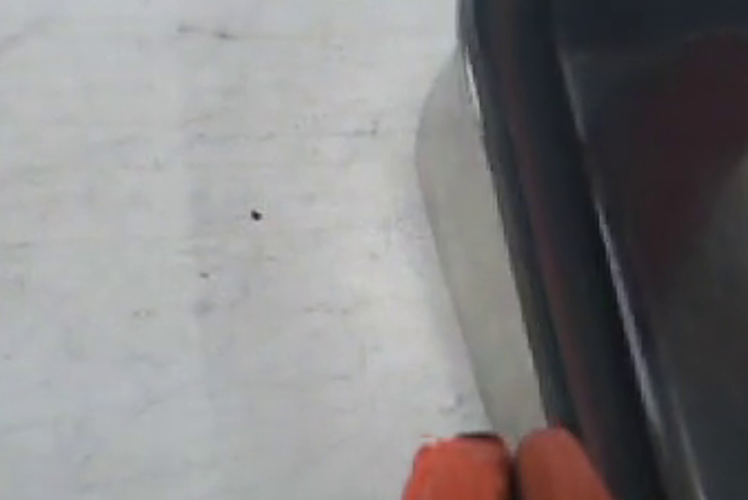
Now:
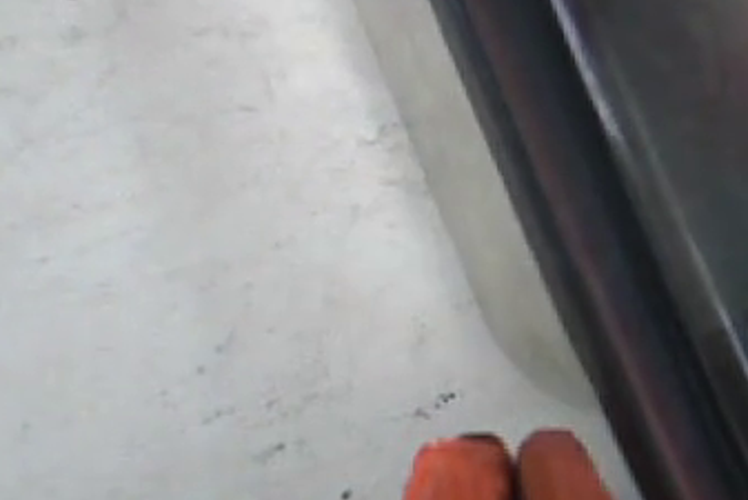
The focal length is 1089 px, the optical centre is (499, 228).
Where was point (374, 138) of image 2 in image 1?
[451, 407]
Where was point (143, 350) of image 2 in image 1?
out of view
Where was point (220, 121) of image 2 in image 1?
[318, 390]
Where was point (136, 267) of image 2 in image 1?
out of view
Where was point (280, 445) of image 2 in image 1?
out of view
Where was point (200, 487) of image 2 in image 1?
out of view
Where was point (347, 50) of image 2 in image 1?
[433, 329]
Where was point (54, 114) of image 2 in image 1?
[176, 379]
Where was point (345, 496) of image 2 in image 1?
out of view
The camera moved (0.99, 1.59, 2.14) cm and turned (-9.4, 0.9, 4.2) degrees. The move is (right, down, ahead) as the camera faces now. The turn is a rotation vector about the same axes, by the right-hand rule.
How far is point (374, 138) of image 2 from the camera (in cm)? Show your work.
Same point in image 1: (451, 407)
Lens distortion: small
Corrected for the turn = (451, 407) rotated by (9.4, -0.9, -4.2) degrees = (441, 231)
Shift in y = 231 - 138 = 93 px
Pixels from centre = 231 - 228 = 3 px
Depth = (focal length × move down - pixels from centre × move ahead) / shift = (1089 × 1.59 - 3 × 2.14) / 93 = (1731.51 - 6.42) / 93 = 1725.09 / 93 = 18.5 cm
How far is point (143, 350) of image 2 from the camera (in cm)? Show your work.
Same point in image 1: out of view, so can't triangulate
Depth by eye ≈ 16.3 cm
